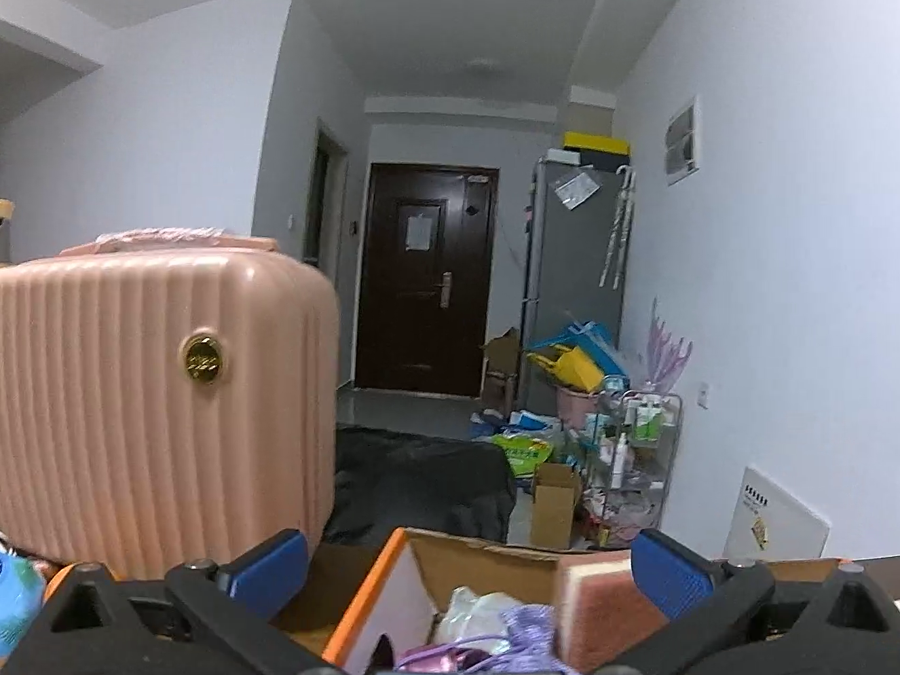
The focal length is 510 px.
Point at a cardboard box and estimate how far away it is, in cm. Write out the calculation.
Pixel: (558, 487)
Edge pixels: (533, 505), (575, 508)
Size in pixels = √((575 - 533)² + (508 - 505)²) = 42 px
True size ≈ 16.9 cm
Distance = focal length · true size / size in pixels = 510 · 16.9 / 42 = 205.2 cm
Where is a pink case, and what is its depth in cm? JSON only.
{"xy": [136, 465], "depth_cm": 26.3}
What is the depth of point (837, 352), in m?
0.924
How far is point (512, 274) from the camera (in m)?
4.473
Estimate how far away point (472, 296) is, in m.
4.522
